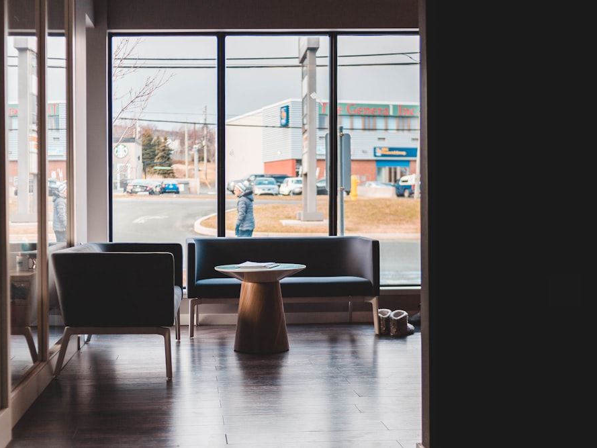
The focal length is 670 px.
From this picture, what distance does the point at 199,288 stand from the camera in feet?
19.8

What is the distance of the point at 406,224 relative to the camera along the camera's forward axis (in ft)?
23.1

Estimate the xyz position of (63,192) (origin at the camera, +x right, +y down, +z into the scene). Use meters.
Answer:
(-1.83, -0.25, 5.28)

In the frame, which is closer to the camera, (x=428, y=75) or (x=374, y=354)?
(x=428, y=75)

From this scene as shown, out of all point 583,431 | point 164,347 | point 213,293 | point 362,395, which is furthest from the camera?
point 213,293

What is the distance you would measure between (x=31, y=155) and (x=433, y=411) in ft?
9.10

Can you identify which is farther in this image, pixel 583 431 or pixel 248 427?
pixel 248 427

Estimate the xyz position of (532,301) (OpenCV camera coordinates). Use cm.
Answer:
(90, 30, 256)

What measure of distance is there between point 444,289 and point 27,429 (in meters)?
2.24

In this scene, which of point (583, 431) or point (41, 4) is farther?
point (41, 4)

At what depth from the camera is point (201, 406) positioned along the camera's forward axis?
149 inches

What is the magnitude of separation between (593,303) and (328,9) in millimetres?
4994

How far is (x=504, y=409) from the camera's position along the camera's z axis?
259 centimetres

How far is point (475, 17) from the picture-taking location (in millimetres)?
2546

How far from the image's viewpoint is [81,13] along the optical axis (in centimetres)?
602

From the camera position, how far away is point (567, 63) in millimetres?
2519

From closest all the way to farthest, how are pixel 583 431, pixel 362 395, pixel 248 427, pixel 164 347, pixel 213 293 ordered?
1. pixel 583 431
2. pixel 248 427
3. pixel 362 395
4. pixel 164 347
5. pixel 213 293

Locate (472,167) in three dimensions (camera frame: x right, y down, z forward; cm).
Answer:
(67, -22, 258)

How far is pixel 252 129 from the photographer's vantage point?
690 cm

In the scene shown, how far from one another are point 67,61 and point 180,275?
6.69 ft

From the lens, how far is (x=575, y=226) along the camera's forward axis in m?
2.52

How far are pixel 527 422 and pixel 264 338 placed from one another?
2877 millimetres

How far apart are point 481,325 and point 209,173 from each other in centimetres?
468
